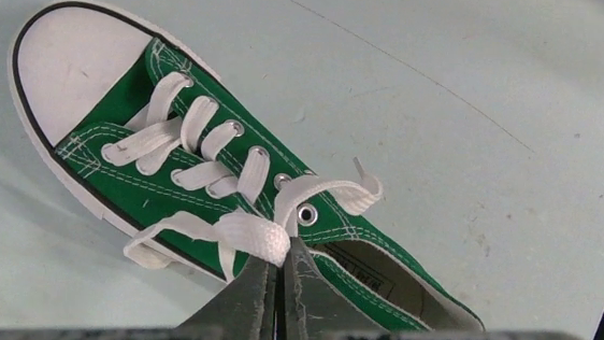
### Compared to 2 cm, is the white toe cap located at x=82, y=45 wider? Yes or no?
yes

